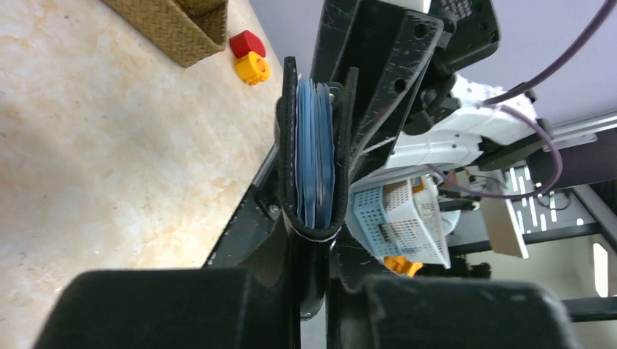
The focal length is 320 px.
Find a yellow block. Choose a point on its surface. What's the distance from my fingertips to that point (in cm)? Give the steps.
Where the fingertips would meet: at (313, 215), depth ≈ 14.9 cm
Yellow block: at (251, 65), depth ≈ 50.9 cm
Ahead = object depth − fingertip depth = 50.9 − 14.9 = 36.0 cm
Right of the fingertips ≈ -10.1 cm
Down from the fingertips ≈ -19.6 cm
Distance = √(ahead² + right² + down²) = √(36.0² + (-10.1)² + (-19.6)²) = 42.2 cm
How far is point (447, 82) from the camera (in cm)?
30.3
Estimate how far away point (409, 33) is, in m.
0.178
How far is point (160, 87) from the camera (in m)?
0.357
